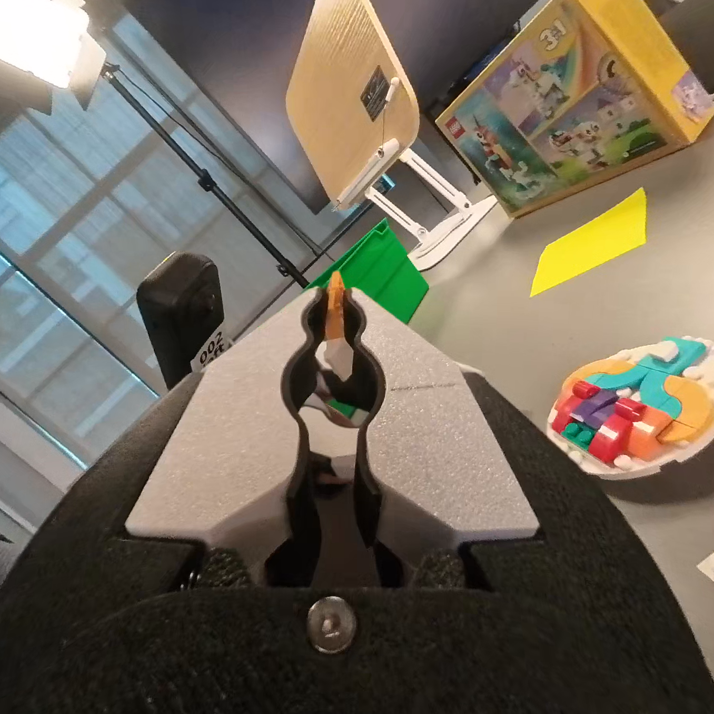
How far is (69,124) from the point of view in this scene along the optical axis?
2.626 m

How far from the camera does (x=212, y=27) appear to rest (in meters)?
1.397

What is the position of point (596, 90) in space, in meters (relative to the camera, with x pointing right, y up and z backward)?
(0.179, 0.203, -0.316)

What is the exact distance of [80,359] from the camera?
291.9 centimetres

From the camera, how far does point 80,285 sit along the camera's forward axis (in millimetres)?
2832

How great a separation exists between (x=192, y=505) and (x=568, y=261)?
0.319 meters

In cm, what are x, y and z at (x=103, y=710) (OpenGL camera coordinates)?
(-2.6, -3.6, -4.5)

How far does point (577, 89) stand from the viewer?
0.325 m

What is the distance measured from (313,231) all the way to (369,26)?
2582 mm

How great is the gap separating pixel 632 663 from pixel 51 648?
0.070m

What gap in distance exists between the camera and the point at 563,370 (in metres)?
0.225

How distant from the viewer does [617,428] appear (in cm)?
15.4

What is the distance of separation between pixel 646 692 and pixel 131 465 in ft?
0.252

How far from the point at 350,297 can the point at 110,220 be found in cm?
329.3

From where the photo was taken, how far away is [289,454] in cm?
7.7

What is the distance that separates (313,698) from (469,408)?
0.056 m

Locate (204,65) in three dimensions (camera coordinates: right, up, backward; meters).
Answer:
(-0.548, 1.046, -1.416)

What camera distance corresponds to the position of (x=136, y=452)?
0.251 feet
